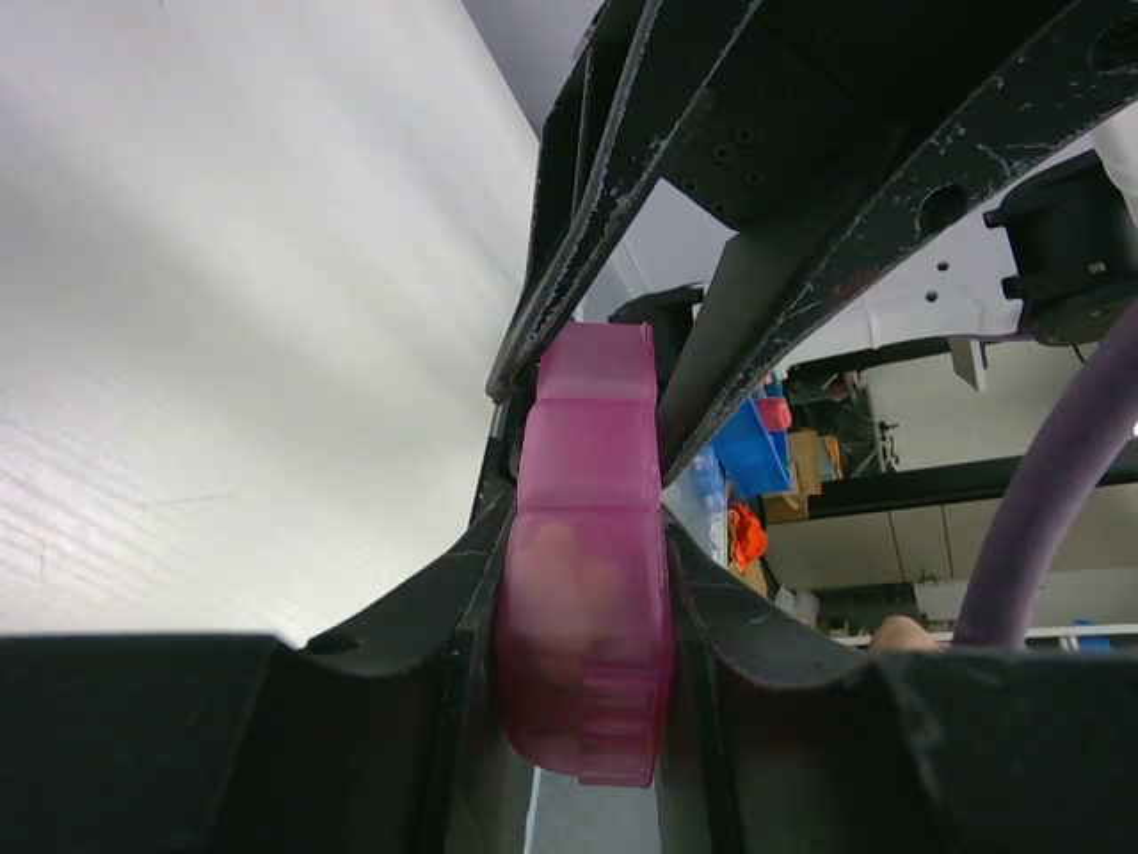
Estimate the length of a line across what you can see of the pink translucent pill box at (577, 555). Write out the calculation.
Physical span ≈ 2.2 cm
Endpoints: (507, 555), (664, 555)
Span in the image = 664 - 507 = 157 px
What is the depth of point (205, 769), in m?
0.037
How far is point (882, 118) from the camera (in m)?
0.141
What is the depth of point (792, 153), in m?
0.156
